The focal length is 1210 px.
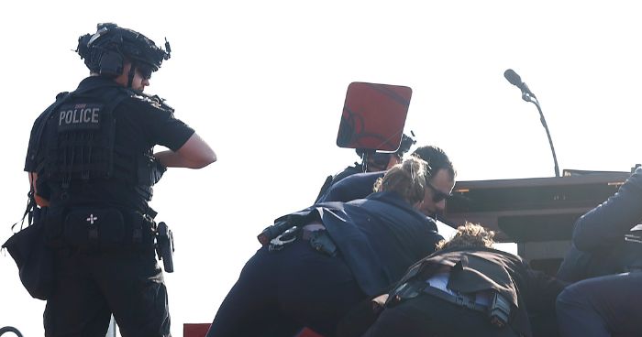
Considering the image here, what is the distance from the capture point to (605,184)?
521 centimetres

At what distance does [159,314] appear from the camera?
5334 millimetres

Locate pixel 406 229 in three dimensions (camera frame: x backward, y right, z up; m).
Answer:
(-4.92, 0.35, -0.25)

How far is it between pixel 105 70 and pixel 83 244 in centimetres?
86

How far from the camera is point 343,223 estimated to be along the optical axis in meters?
4.82

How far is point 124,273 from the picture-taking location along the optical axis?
5266 mm

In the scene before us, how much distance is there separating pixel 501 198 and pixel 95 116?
1.81 meters

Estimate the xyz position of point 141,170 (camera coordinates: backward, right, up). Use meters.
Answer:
(-5.48, -0.81, -0.01)

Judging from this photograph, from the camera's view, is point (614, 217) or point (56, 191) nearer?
point (614, 217)

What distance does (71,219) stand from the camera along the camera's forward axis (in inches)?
207

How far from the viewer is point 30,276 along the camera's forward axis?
5338mm

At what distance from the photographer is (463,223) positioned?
17.8 feet

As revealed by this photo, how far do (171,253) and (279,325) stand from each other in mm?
620

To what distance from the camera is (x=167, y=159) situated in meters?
5.62

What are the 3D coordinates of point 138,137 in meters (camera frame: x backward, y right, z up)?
(-5.45, -0.82, 0.14)

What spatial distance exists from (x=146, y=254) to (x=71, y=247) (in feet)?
1.07

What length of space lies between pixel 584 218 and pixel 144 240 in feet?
6.29

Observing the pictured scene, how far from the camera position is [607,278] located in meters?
4.42

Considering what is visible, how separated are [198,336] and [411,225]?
167 inches

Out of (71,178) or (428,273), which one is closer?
(428,273)
